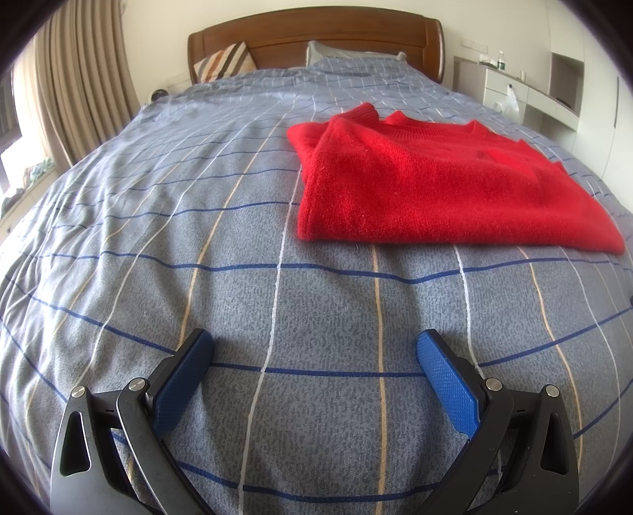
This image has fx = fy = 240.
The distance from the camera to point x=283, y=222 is 139 mm.
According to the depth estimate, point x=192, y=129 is 365 mm from the camera.
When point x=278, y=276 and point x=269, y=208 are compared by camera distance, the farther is point x=269, y=208.
